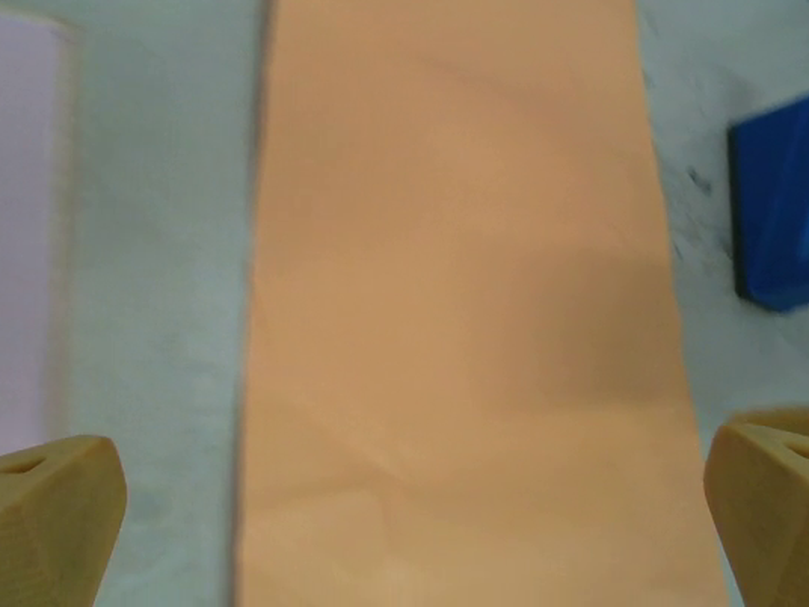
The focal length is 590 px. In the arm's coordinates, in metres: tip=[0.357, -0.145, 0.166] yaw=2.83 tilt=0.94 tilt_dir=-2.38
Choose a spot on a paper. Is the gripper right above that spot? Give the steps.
Paper: at (471, 434)
Going straight down, the gripper lands at: (182, 447)
Gap right in the image ≈ 0.133 m
Gap up in the image ≈ 0.008 m
Image right, in the arm's axes = (cos(yaw), sin(yaw)) = (cos(2.83), sin(2.83)) = (-0.952, 0.307)
Image up, in the arm's axes = (-sin(yaw), cos(yaw)) = (-0.307, -0.952)
Move = gap right × image right + gap up × image up = 0.133 × (-0.952, 0.307) + 0.008 × (-0.307, -0.952) = (-0.129, 0.033) m
Target = tip + move = (0.357, -0.145) + (-0.129, 0.033) = (0.228, -0.112) m
Length of the move = √((-0.129)² + 0.033²) = 0.133 m
Lined up (within 0.02 m)? 0.133 ≥ 0.02, so no
